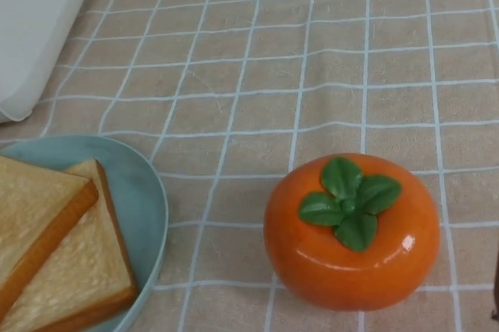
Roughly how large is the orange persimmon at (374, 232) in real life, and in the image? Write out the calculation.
Physical size ≈ 8.7 cm
Opposite edges: (264, 232), (439, 232)
Size in the image = 439 - 264 = 175 px
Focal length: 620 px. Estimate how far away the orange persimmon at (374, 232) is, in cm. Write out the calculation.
Distance = focal length * physical size / size in the image = 620 * 8.7 / 175 = 30.8 cm
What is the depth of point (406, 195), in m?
0.305
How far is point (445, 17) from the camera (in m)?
0.483
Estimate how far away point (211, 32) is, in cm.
52.2
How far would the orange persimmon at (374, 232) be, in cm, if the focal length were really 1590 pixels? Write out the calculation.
Distance = focal length * physical size / size in the image = 1590 * 8.7 / 175 = 79.0 cm
